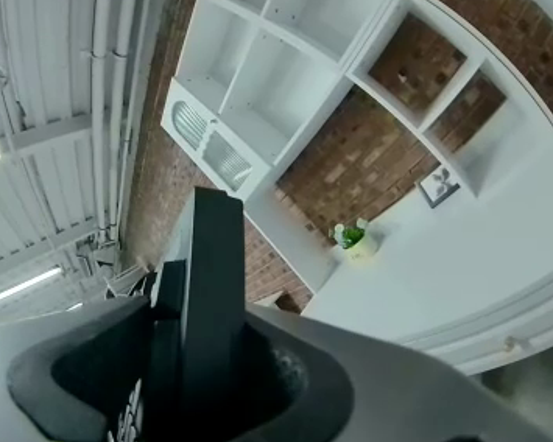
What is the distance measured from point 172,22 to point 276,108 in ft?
3.145

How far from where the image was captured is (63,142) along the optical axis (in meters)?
1.326

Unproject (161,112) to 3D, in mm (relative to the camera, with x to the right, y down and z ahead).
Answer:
(-846, -836, 1521)

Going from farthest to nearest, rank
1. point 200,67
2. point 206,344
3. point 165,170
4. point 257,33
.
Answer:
1. point 165,170
2. point 200,67
3. point 257,33
4. point 206,344

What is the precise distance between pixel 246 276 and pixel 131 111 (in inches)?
64.32

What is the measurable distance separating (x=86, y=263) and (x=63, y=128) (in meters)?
2.986

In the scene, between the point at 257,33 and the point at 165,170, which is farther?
the point at 165,170

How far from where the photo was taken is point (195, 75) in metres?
0.969

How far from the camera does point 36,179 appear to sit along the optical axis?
4.922 ft

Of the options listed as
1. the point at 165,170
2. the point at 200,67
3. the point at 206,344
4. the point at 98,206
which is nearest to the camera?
the point at 206,344

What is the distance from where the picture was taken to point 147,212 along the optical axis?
2414 millimetres

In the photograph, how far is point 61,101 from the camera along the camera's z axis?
1.189 meters

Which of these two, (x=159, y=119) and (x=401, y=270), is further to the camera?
(x=159, y=119)

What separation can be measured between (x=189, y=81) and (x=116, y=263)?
13.065ft

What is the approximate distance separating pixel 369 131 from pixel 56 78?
6.828 feet

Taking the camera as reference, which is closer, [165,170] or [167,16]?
[167,16]

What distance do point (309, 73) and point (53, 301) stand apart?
6.088m

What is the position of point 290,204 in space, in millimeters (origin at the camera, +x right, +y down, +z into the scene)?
(77, -88, 1326)

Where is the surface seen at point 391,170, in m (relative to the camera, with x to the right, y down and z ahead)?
(0.479, -0.191, 0.980)

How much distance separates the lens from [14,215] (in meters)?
1.532

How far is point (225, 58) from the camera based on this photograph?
0.981m

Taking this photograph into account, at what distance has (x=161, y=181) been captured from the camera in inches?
77.01

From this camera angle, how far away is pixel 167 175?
1846mm
